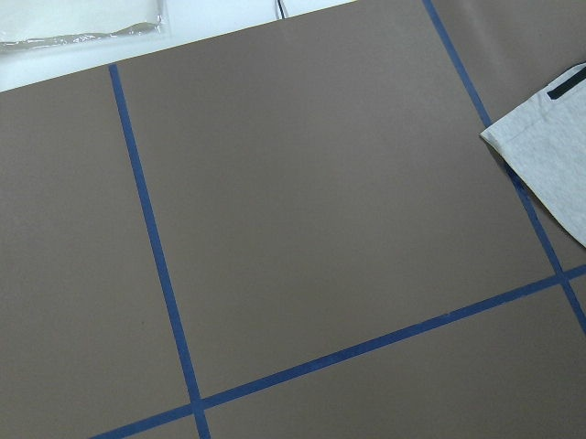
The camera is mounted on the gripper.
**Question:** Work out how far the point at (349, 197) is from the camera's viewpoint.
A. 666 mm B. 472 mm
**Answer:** B. 472 mm

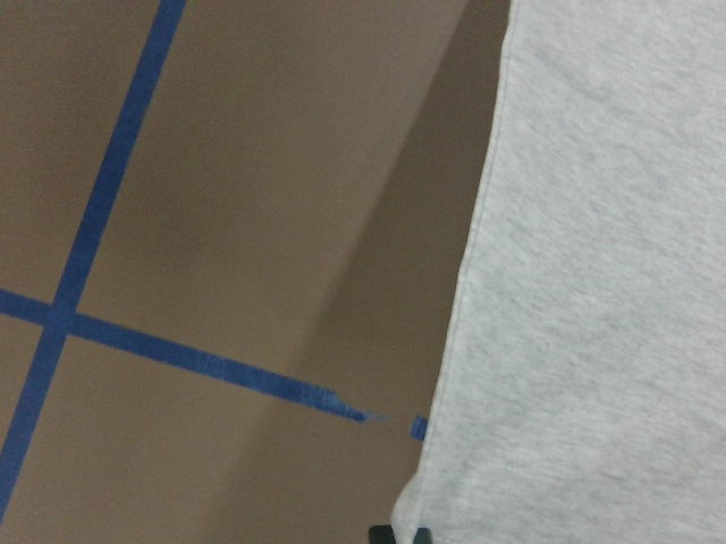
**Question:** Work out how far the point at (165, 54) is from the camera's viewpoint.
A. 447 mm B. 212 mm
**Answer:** B. 212 mm

